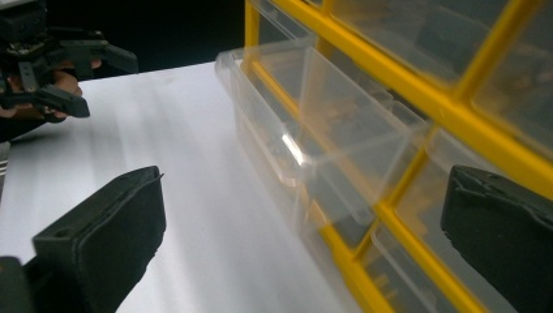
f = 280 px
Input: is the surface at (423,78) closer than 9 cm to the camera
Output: no
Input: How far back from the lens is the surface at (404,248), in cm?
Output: That's 21.0 cm.
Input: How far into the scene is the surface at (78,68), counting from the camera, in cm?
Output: Approximately 33.7 cm.
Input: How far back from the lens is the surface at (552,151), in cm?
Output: Approximately 12.2 cm.
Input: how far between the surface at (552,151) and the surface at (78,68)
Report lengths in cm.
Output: It's about 42.9 cm.
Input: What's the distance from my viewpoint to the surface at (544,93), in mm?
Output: It's 121 mm away.
